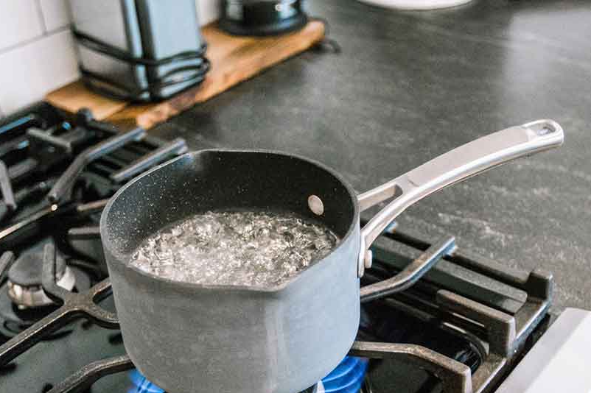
depth of the wooden cutting board
I need it in centimetres. 123.5 centimetres
From this vantage point, how far off is the pan rim? I need it in centimetres. 62.6 centimetres
Distance of the saucepan from the lens? I need it in centimetres. 64.7 centimetres
depth from camera for point x=407, y=89
I need it in centimetres. 126.7 centimetres
If you stretched a string from the saucepan near x=285, y=312 straight to the pan rim near x=226, y=287, how long would it be? I need it in centimetres. 4.1 centimetres
